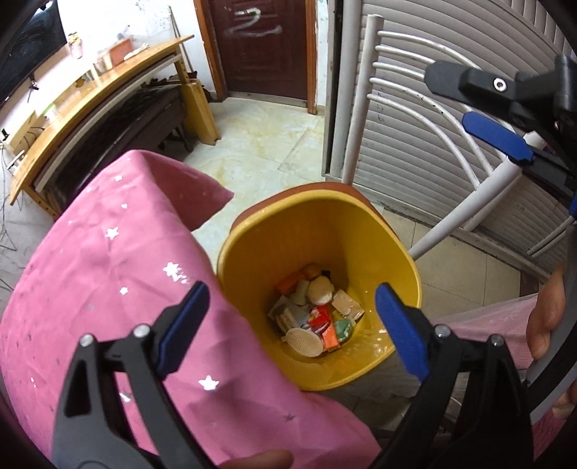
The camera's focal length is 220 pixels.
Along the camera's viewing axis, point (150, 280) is 127 millimeters out.
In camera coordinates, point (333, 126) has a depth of 776 millimeters.
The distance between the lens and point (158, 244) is 140 millimeters.
